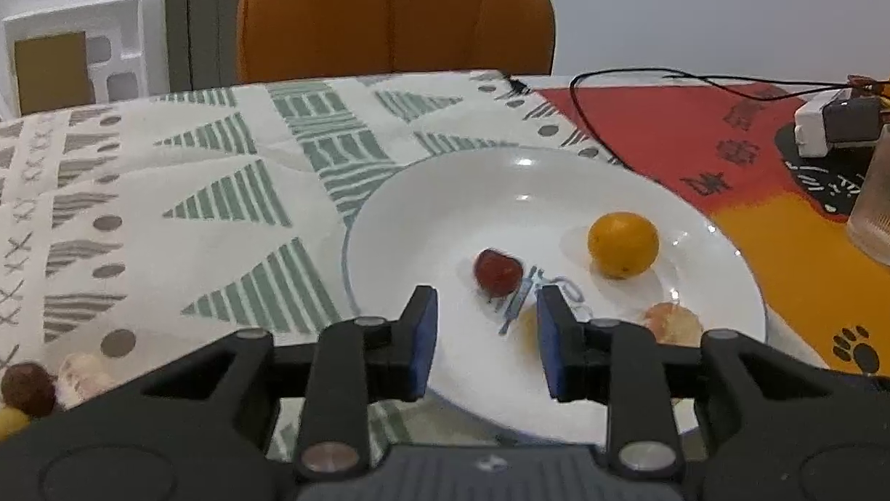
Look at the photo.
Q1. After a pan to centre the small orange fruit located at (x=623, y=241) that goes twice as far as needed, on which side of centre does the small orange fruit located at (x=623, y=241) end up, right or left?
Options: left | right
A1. left

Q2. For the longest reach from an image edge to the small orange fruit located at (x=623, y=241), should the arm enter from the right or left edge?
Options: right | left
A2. left

